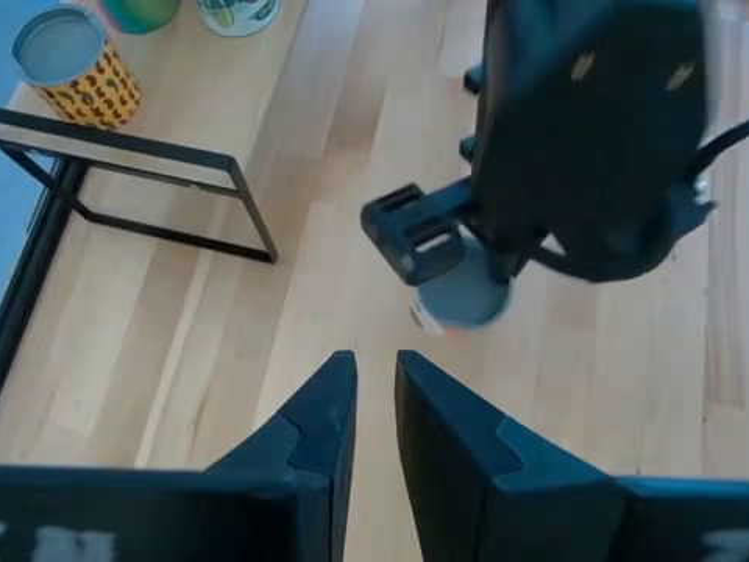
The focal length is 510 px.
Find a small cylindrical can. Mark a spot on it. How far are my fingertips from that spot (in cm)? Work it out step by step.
Where the fingertips would meet: at (372, 375), depth ≈ 11.0 cm
Small cylindrical can: at (69, 63), depth ≈ 32.3 cm
Ahead = object depth - fingertip depth = 32.3 - 11.0 = 21.3 cm
Right of the fingertips ≈ -17.6 cm
Down from the fingertips ≈ -16.3 cm
Distance = √(ahead² + right² + down²) = √(21.3² + (-17.6)² + (-16.3)²) = 32.1 cm
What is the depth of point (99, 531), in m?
0.037
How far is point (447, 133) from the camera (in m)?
0.517
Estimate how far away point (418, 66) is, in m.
0.542
